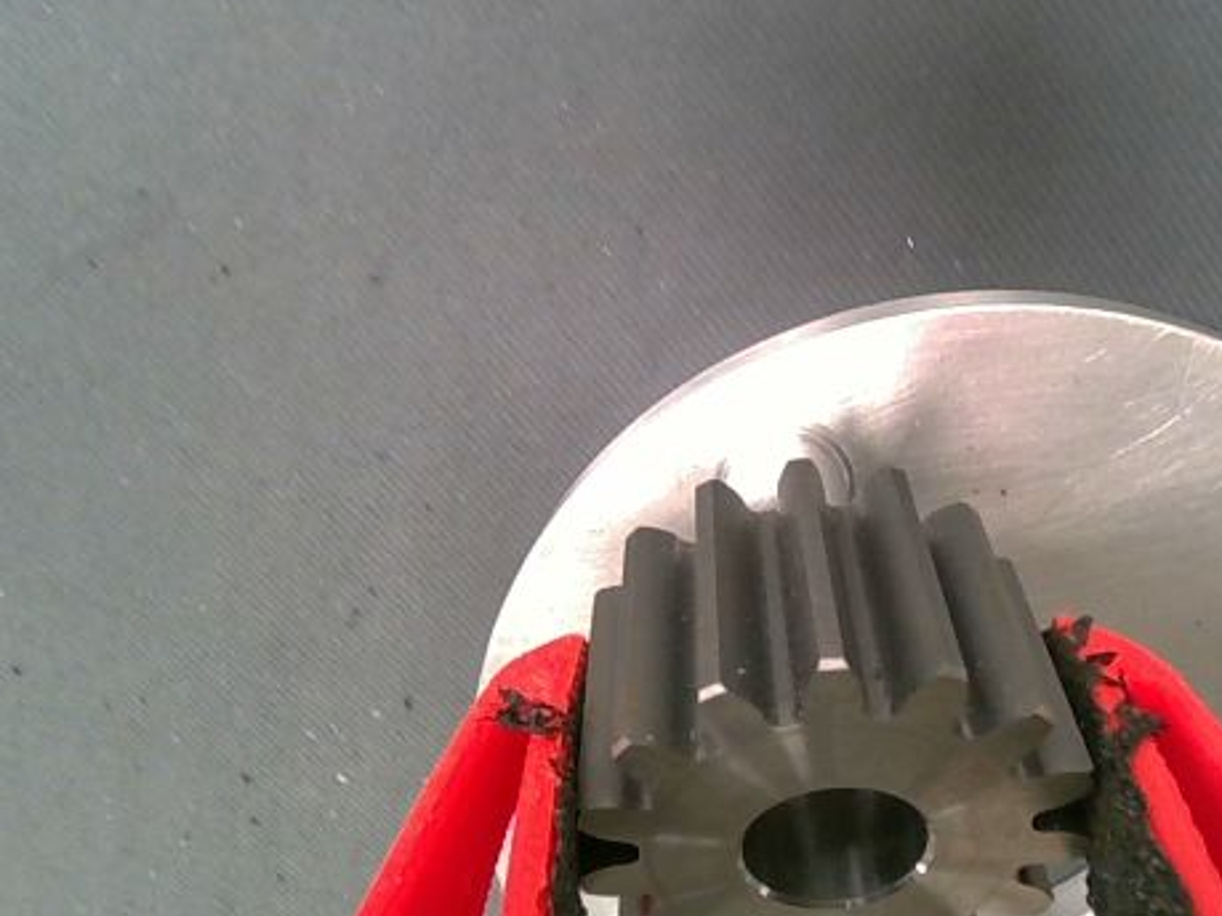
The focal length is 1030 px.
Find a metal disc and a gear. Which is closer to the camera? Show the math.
Metal disc: at (1170, 485), depth ~ 12.5 cm
Gear: at (834, 752), depth ~ 7.6 cm
Comparison: 7.6 < 12.5
Answer: gear
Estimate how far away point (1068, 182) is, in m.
0.121
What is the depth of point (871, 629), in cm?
7.9
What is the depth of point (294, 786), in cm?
15.4
